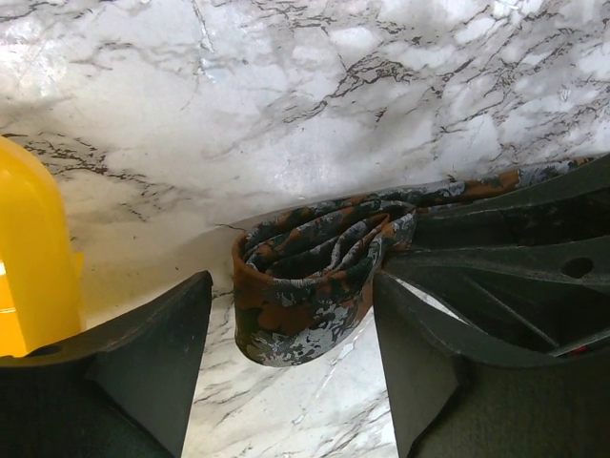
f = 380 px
1. how far the fabric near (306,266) from gripper fingers
I need it in cm.
About 1.4 cm from the fabric.
